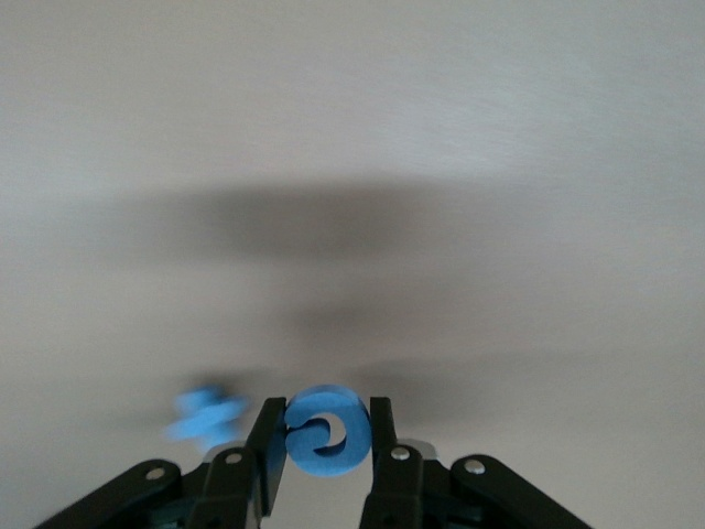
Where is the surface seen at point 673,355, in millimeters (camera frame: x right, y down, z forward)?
(126, 35, 166)

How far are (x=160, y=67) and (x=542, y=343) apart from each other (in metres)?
0.18

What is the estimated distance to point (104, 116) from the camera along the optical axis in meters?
0.17

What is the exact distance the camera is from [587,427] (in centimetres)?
17.5

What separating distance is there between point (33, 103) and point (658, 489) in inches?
11.82

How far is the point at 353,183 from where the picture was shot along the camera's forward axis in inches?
6.44

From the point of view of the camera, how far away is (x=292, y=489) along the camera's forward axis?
0.628 ft

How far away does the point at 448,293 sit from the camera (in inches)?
6.65

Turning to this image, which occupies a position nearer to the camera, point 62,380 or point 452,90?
point 452,90

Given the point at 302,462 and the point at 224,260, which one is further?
the point at 224,260

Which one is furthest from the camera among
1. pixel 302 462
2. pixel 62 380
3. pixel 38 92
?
pixel 62 380

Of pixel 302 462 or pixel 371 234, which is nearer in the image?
pixel 302 462

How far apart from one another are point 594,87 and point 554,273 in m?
0.07

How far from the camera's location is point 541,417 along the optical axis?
176 mm

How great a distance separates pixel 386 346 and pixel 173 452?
11.0cm

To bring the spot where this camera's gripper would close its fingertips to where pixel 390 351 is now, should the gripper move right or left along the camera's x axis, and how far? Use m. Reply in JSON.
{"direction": "right", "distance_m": 0.025}

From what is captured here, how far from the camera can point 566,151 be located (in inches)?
6.10

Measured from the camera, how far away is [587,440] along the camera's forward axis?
6.93 inches

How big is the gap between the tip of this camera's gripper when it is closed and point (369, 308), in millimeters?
47

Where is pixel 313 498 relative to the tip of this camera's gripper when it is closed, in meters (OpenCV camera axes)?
(-0.008, 0.045, 0.028)

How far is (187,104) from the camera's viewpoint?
0.16 m

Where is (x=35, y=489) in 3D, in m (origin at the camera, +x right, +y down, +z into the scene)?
(-0.152, 0.107, 0.202)

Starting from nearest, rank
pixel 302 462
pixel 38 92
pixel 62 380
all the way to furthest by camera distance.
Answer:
pixel 302 462 → pixel 38 92 → pixel 62 380

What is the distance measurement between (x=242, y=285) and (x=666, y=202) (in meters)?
0.17

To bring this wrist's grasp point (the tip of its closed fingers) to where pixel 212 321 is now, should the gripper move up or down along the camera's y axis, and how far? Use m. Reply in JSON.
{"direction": "up", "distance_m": 0.037}

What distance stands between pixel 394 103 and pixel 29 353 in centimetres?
19.1

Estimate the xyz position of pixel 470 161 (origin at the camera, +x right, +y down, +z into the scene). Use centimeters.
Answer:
(4.3, -3.9, 15.8)
